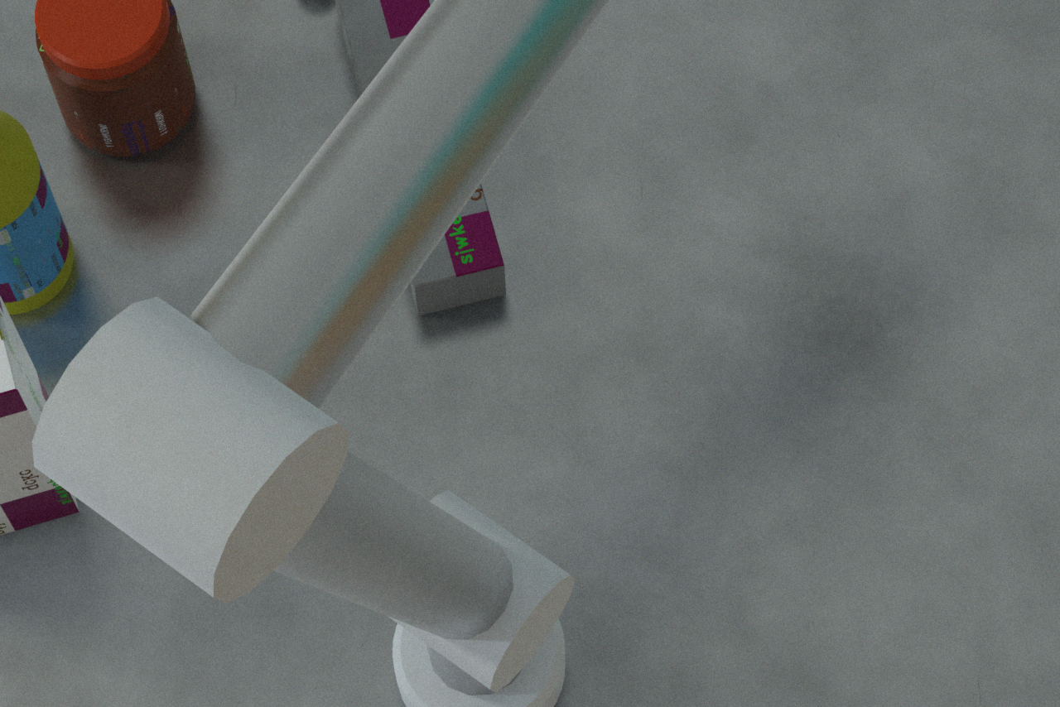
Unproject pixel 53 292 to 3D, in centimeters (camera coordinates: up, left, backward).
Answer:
(3.2, 24.7, -136.3)

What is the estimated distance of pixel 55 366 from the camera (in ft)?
4.43

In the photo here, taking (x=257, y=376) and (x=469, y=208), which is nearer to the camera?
(x=257, y=376)

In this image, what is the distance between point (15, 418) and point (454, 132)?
43.1cm

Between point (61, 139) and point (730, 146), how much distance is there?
1.169ft

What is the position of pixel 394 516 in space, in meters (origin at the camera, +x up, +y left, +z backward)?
(-0.057, 0.047, -0.923)

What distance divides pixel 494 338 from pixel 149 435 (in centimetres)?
61.8

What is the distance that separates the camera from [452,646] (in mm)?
1150

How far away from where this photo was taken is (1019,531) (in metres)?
1.31

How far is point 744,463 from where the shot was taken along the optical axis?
1323mm

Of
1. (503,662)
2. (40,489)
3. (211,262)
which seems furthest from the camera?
(211,262)

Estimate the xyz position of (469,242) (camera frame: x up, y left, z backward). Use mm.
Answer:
(56, 31, -1335)

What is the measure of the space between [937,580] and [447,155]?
0.55 m

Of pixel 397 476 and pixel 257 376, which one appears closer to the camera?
pixel 257 376

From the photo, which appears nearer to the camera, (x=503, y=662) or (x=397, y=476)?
(x=503, y=662)

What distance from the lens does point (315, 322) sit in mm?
781

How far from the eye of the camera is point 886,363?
1.34 metres

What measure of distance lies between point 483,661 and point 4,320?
10.80 inches

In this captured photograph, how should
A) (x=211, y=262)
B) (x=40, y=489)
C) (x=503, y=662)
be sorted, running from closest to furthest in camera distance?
(x=503, y=662), (x=40, y=489), (x=211, y=262)

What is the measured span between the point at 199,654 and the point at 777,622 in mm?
283

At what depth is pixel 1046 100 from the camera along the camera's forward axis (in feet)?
4.60

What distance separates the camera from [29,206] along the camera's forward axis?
128.4cm

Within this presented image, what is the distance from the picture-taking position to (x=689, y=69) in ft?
4.64
